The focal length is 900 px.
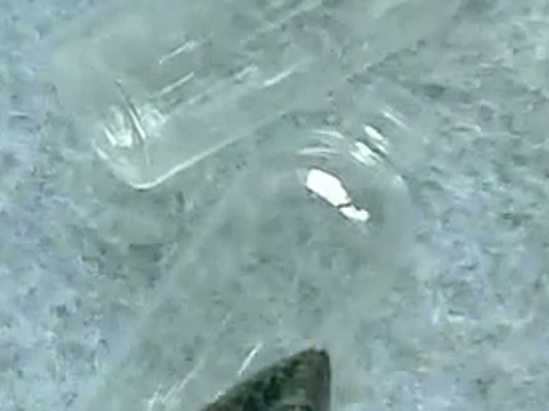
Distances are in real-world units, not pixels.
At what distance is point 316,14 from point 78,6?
0.212 ft

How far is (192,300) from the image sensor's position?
0.231 meters

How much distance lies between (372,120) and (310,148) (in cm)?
1.7

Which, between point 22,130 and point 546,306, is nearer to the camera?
point 546,306

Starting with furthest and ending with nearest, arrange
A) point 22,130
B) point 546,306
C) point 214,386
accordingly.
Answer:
point 22,130 → point 214,386 → point 546,306

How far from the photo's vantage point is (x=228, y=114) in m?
0.234

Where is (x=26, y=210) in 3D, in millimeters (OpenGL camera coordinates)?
(-63, -1, -247)

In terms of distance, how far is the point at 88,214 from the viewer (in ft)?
0.793

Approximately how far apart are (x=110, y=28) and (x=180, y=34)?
0.063 feet

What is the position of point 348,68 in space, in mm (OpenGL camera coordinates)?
(19, 35, -227)

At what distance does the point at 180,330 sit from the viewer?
0.231 metres

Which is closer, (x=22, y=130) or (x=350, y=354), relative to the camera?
(x=350, y=354)

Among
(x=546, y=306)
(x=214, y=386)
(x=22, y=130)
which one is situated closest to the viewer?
(x=546, y=306)

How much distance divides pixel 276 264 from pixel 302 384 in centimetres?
10.7

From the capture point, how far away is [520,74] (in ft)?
0.705

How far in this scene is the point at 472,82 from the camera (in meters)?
0.218

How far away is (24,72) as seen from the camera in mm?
252

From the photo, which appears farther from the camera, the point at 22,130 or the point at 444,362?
the point at 22,130

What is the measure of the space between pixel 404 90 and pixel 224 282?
66 millimetres

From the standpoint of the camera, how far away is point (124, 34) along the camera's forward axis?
24.5cm

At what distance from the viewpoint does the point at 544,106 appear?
0.696ft

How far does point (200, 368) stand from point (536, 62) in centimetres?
11.2

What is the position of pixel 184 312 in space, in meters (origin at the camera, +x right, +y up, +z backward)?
(-0.022, -0.027, -0.231)
